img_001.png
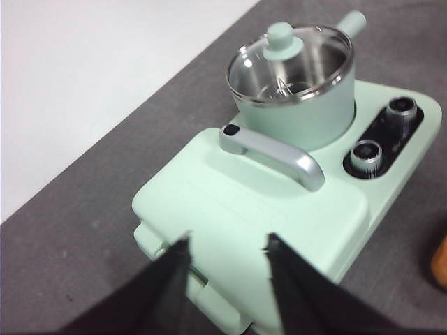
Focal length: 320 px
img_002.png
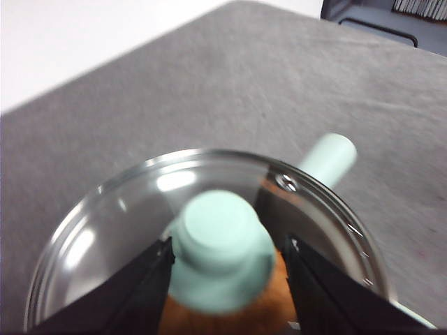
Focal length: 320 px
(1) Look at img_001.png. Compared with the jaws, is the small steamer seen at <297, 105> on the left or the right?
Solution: right
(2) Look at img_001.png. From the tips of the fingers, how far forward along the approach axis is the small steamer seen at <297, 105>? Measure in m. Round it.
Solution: 0.24 m
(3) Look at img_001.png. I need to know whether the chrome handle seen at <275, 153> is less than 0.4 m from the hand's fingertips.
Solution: yes
